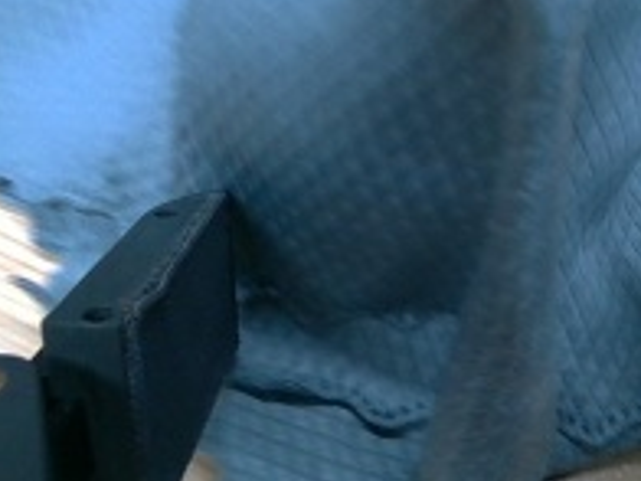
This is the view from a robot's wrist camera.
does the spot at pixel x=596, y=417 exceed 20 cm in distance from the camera no
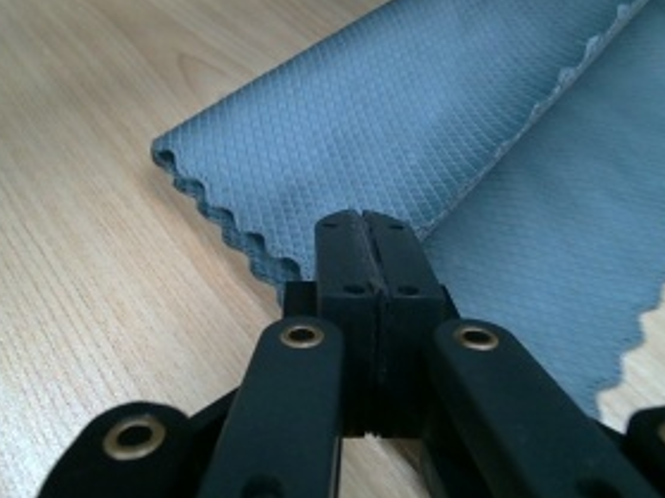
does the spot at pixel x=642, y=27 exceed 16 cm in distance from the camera yes
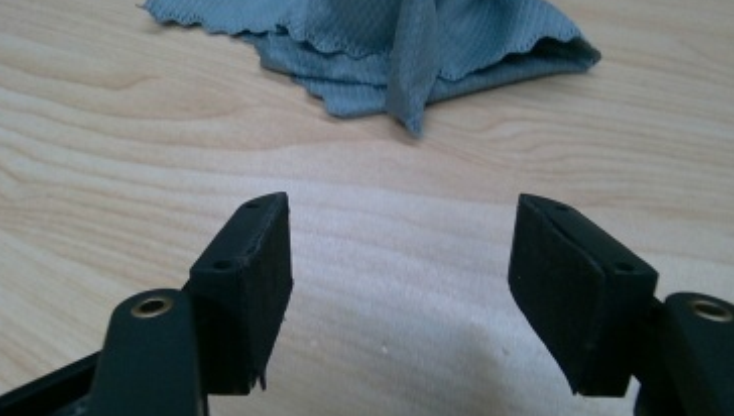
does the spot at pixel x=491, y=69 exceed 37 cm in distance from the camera no
